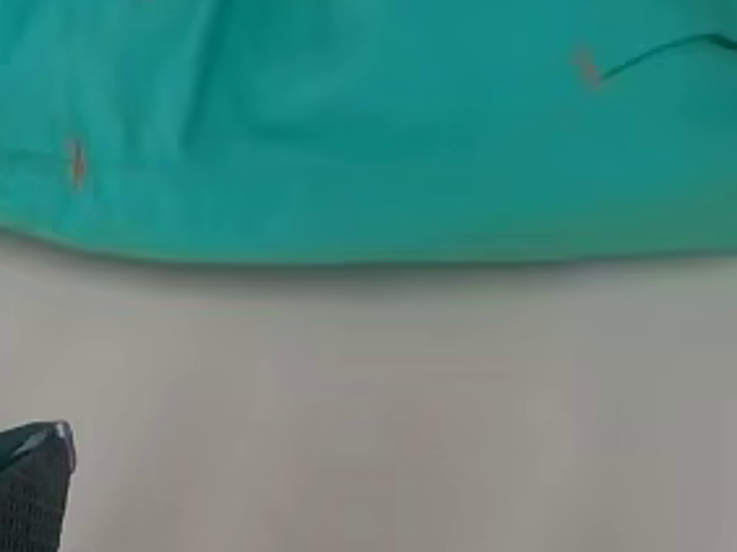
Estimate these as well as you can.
Checking: how far is the spot at (305, 24) from my camera right now? Roughly is fine. Say it as you would aloud.

nine inches

How far away from the viewer does the spot at (563, 485) sit? Roughly is fine. Say it as you would aloud.

seven inches

What is the distance between the camera and the spot at (647, 95)? Roughly is fine. Say it as you would aloud.

nine inches

How far is the spot at (649, 14) from where the picture was taken? Roughly is fine. Say it as you would aloud.

nine inches

Distance of the spot at (152, 16) from the lens? Roughly is fine. Say it as you would aloud.

nine inches

